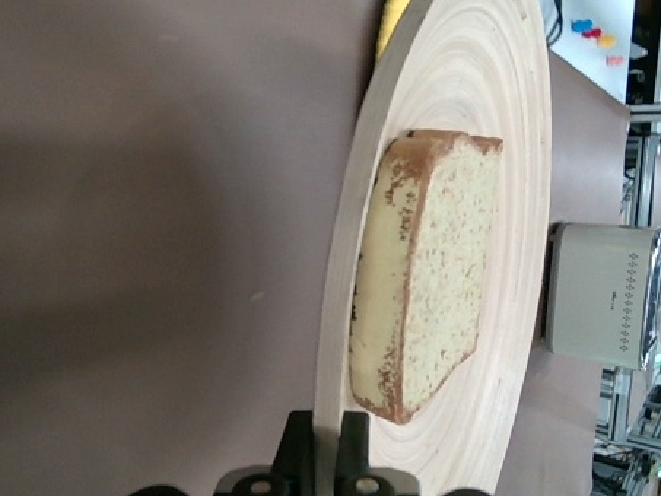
the point at [507, 324] camera distance: 334 mm
the plate at [469, 29] camera distance: 217 mm
viewer distance to the point at [451, 391]: 282 mm
the point at [565, 149] depth value: 1037 mm
the plate at [469, 29] → the point at [451, 391] length: 171 mm
the point at [168, 286] depth from viewpoint: 350 mm
the point at [563, 203] observed depth: 1066 mm
